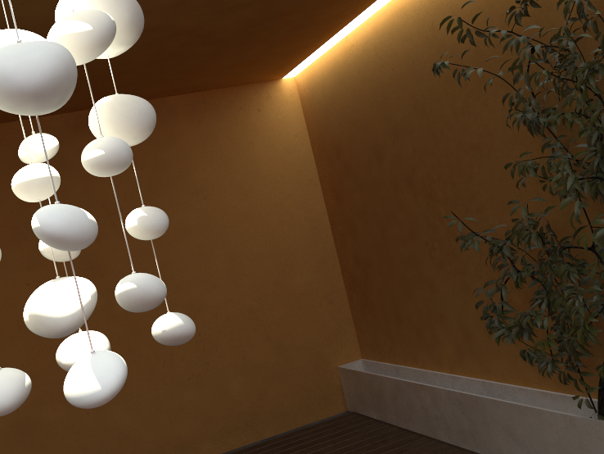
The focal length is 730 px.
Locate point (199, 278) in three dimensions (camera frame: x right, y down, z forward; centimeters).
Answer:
(-86, 43, 604)

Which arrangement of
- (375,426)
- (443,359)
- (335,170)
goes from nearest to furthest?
(443,359) → (375,426) → (335,170)

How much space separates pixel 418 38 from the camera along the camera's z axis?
4.71 meters

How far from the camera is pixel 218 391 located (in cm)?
601

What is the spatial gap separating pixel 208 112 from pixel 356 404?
2801mm

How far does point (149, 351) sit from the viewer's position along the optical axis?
5.83 metres

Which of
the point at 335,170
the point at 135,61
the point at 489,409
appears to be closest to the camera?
the point at 489,409

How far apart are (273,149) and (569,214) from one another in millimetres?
3091

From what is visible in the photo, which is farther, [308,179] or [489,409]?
[308,179]

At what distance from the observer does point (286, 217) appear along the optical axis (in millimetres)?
6385

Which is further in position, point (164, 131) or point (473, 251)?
point (164, 131)

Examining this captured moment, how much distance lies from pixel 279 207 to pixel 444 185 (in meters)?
1.93

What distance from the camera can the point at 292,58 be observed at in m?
5.84

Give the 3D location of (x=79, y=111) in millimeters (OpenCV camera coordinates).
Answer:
(-1799, -938, 5800)

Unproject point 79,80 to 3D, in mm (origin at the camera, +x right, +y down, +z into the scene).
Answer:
(-1531, -1006, 4937)

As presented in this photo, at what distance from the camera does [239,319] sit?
20.1ft

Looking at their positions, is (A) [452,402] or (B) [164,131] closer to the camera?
(A) [452,402]

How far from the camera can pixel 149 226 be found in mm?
1238

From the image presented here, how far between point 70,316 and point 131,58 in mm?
3889

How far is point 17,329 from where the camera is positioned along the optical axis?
5.47m

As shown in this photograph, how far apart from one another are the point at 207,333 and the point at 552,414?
299cm

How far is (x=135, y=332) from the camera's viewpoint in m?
5.80

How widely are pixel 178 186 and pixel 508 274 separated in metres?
3.19
